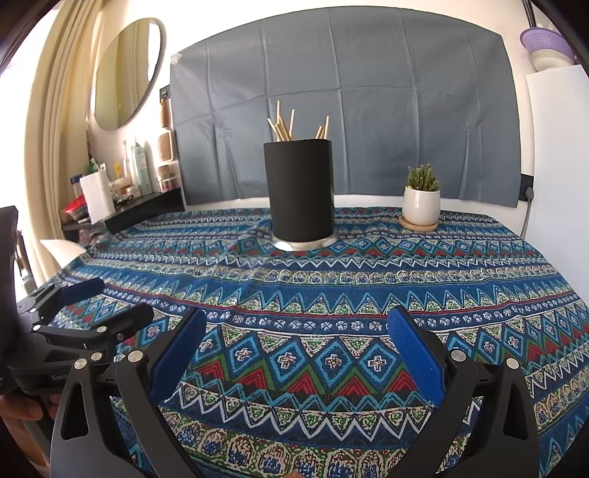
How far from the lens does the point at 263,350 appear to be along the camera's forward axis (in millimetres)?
176

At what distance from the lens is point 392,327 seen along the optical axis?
9.9cm

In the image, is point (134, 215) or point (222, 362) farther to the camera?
point (134, 215)

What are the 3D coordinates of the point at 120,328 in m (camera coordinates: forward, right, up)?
(0.104, -0.110, -0.053)

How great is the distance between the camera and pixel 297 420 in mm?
115

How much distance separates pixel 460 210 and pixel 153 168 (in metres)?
1.10

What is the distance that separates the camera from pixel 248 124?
603 mm

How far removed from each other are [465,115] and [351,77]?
34.7 centimetres

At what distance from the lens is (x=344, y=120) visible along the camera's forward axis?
53.4 cm

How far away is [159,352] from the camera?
6.5 cm

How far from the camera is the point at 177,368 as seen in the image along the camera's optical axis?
2.80 inches

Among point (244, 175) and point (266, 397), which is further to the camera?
point (244, 175)

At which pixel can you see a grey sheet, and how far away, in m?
(346, 107), 0.516 m

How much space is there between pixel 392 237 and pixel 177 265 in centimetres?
36.0

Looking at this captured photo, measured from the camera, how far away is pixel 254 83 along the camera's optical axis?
542 mm

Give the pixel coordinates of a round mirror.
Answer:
(125,70)

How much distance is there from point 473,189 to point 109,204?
1.12 metres

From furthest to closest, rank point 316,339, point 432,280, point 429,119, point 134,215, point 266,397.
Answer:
point 134,215, point 429,119, point 432,280, point 316,339, point 266,397

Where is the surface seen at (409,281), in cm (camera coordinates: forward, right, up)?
(24.4, 13.8, -4.5)
